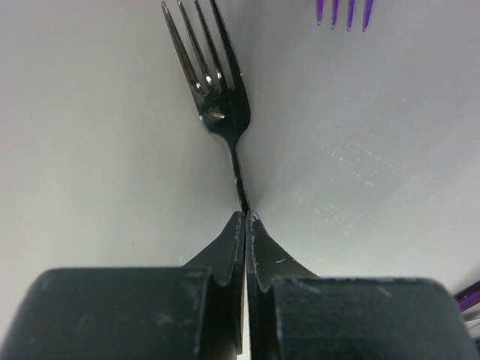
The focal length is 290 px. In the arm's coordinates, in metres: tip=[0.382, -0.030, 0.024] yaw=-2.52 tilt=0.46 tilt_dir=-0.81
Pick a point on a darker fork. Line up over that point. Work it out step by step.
Darker fork: at (222, 106)
Where the gripper would land: (246, 211)
Error right in the image ~ -0.010 m
Error up in the image ~ 0.055 m
Image right, in the arm's axes = (cos(yaw), sin(yaw)) = (cos(-2.52), sin(-2.52)) = (-0.813, -0.582)
Image up, in the arm's axes = (-sin(yaw), cos(yaw)) = (0.582, -0.813)
Move = error right * image right + error up * image up = -0.010 * (-0.813, -0.582) + 0.055 * (0.582, -0.813) = (0.040, -0.039) m
Target = tip + move = (0.382, -0.030) + (0.040, -0.039) = (0.422, -0.069) m
Length of the move = sqrt(0.040**2 + (-0.039)**2) = 0.056 m
Lined up before moving (within 0.02 m)? 0.056 >= 0.02, so no
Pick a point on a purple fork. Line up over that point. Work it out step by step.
Purple fork: at (319, 18)
Where the gripper would land: (246, 211)
Error right in the image ~ 0.029 m
Error up in the image ~ 0.089 m
Image right, in the arm's axes = (cos(yaw), sin(yaw)) = (cos(-2.52), sin(-2.52)) = (-0.813, -0.582)
Image up, in the arm's axes = (-sin(yaw), cos(yaw)) = (0.582, -0.813)
Move = error right * image right + error up * image up = 0.029 * (-0.813, -0.582) + 0.089 * (0.582, -0.813) = (0.028, -0.089) m
Target = tip + move = (0.382, -0.030) + (0.028, -0.089) = (0.410, -0.119) m
Length of the move = sqrt(0.028**2 + (-0.089)**2) = 0.093 m
Lined up before moving (within 0.02 m)? 0.093 >= 0.02, so no
